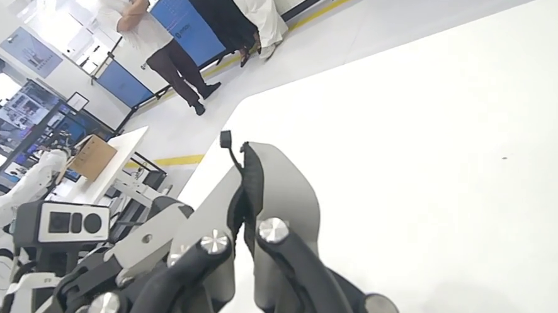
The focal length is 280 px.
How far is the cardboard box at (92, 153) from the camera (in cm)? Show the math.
True span ≈ 22.2 cm
Opposite edges: (79, 173), (102, 140)
Apparent span = √((102 − 79)² + (173 − 140)²) = 40 px
Distance from the camera = focal length × true span ÷ apparent span = 280 × 22.2 ÷ 40 = 155.4 cm
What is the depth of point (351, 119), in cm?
40.9
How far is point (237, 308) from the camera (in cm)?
34.4
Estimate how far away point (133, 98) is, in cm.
446.4
